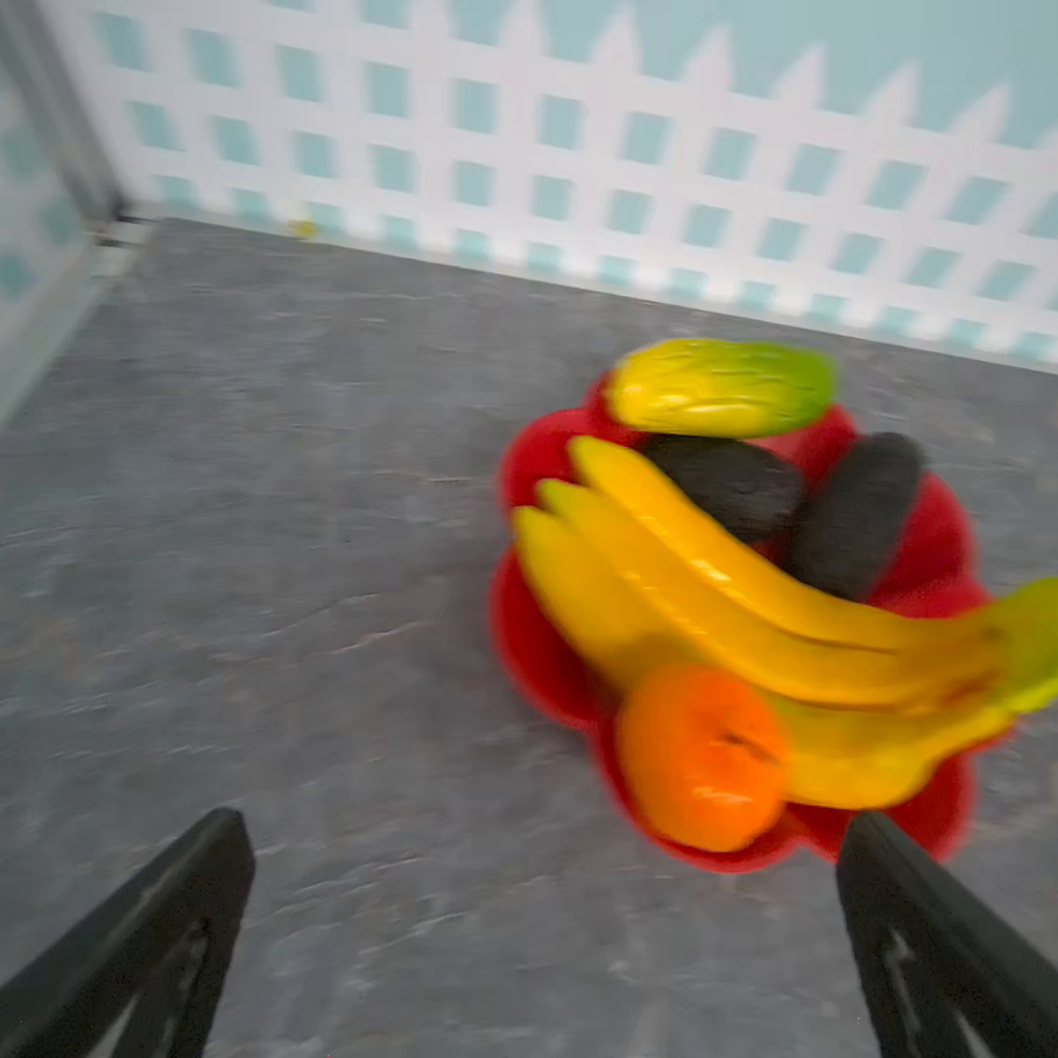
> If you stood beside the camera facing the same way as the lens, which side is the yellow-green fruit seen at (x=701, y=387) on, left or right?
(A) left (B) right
B
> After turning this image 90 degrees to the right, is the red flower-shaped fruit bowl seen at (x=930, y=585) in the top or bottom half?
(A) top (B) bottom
B
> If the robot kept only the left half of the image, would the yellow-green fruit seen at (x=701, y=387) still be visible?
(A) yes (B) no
B
